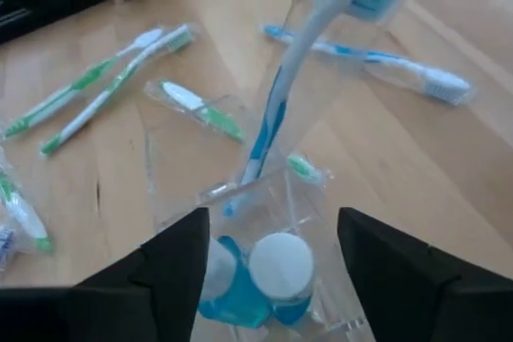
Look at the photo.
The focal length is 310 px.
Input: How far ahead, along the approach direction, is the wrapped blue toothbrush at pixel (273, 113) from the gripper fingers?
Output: Around 22 mm to go.
